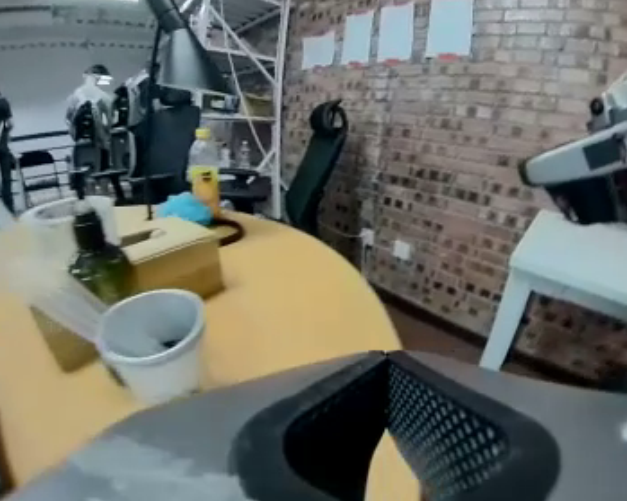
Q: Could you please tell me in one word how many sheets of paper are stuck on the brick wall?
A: Four
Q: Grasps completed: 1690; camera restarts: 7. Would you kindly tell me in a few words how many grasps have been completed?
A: 1690 grasps
Q: does pixel (167, 167) sit closer to the lens than pixel (466, 155) does
Return a boolean.
A: False
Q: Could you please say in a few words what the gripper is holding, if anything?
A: Nothing that can be seen.
Q: Depth of the brick wall at (511, 70) from the viewer, in centimeters? Tell me briefly.
A: Estimated at 73.0 cm.
Q: depth of pixel (311, 392)
In centimeters, please. Answer in a sentence.
A: That's 8.6 cm.
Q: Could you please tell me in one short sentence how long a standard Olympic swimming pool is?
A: A standard Olympic swimming pool is 50 metres long.
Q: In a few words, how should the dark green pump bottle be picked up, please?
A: By its body, keeping it upright.
